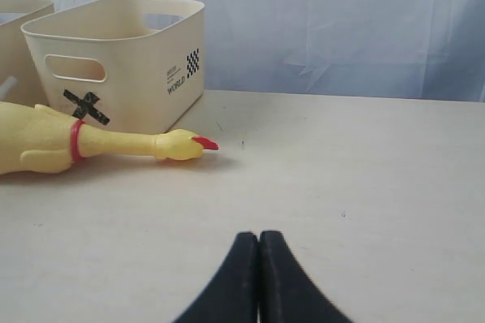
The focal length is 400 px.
[request] you're the gripper. is the chicken seen at (44, 139) less than 0.2 m from your fingertips?
(1) Yes
(2) No
[reply] (2)
